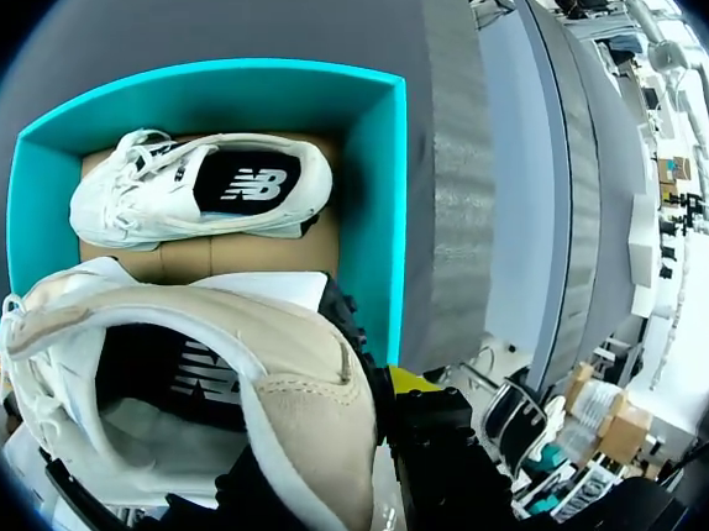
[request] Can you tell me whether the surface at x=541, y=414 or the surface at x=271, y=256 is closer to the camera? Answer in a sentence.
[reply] Looking at the surface at x=541, y=414 and the surface at x=271, y=256, what sits nearer the lens is the surface at x=271, y=256.
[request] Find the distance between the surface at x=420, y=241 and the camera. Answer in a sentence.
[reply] The surface at x=420, y=241 lies at roughly 32.9 cm from the camera.
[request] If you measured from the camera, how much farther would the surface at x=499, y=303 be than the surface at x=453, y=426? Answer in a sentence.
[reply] The camera's distance to the surface at x=499, y=303 is greater than its distance to the surface at x=453, y=426 by 64.0 cm.
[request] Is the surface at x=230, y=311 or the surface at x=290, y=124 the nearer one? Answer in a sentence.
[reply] In this photo, of the surface at x=230, y=311 and the surface at x=290, y=124, the one closer to the camera is the surface at x=230, y=311.
